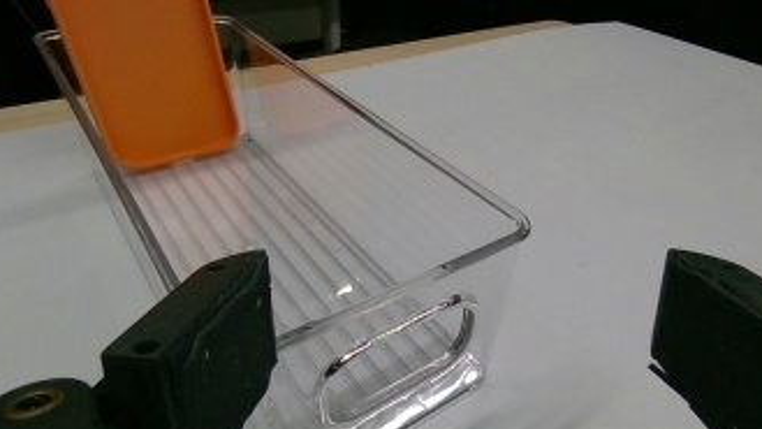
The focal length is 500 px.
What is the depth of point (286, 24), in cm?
164.3
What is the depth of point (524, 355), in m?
0.210
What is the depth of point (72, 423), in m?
0.060
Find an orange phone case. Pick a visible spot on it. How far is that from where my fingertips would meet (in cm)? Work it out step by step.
Where the fingertips would meet: pixel (475, 311), depth ≈ 11.4 cm
Orange phone case: pixel (142, 42), depth ≈ 27.1 cm
Ahead = object depth - fingertip depth = 27.1 - 11.4 = 15.7 cm
Right of the fingertips ≈ -16.7 cm
Down from the fingertips ≈ -13.5 cm
Total distance = √(ahead² + right² + down²) = √(15.7² + (-16.7)² + (-13.5)²) = 26.6 cm
